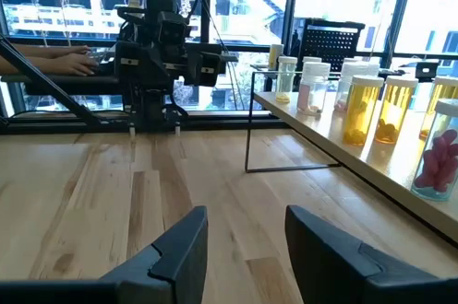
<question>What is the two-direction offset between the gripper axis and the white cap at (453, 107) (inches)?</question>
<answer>It's 4.8 inches to the right and 1.1 inches up.</answer>
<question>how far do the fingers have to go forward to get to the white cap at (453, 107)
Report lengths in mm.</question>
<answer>The white cap at (453, 107) is 77 millimeters ahead.</answer>
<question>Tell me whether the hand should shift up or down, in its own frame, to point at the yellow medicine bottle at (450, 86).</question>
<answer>Move the gripper up.</answer>
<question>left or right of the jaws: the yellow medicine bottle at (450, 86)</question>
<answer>Right, I think.</answer>
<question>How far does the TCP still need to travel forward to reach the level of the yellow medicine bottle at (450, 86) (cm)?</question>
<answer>Approx. 20.3 centimeters.</answer>
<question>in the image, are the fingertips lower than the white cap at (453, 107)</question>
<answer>Yes.</answer>
